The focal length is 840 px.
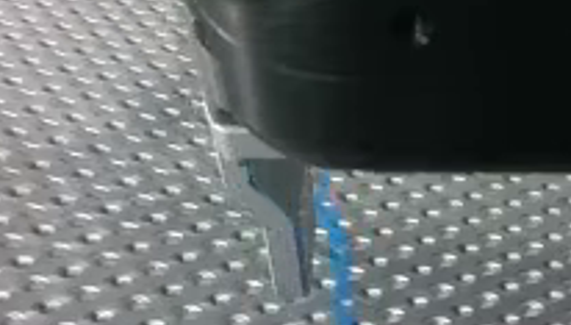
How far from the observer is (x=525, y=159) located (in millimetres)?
90

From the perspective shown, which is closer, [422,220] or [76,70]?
[422,220]

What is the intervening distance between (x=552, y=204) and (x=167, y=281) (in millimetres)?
195

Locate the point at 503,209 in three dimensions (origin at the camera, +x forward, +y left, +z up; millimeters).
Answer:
(406, -107, -23)

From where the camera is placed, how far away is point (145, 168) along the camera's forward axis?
16.17 inches

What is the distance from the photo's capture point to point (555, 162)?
9.0 centimetres

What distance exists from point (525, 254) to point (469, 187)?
0.169 ft

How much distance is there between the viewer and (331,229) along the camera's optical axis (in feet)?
1.265

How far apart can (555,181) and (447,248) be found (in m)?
0.086

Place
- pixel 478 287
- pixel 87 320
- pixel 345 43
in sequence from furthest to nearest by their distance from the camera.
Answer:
pixel 478 287 → pixel 87 320 → pixel 345 43

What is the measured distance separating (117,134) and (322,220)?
11.4cm

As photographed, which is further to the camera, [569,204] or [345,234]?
[569,204]

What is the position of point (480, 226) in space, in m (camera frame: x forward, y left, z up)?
(0.395, -0.093, -0.030)

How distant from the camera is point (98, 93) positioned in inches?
17.98

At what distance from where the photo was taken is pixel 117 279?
13.91 inches

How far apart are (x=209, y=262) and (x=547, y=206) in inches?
6.77

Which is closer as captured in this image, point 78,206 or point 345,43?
point 345,43

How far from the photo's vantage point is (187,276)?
355 millimetres

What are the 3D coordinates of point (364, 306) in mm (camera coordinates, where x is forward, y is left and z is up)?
(348, -33, -60)

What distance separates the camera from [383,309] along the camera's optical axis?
346 mm

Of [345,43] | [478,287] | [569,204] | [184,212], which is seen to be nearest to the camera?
[345,43]

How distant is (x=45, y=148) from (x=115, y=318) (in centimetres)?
11.5

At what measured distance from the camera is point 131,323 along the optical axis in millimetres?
333
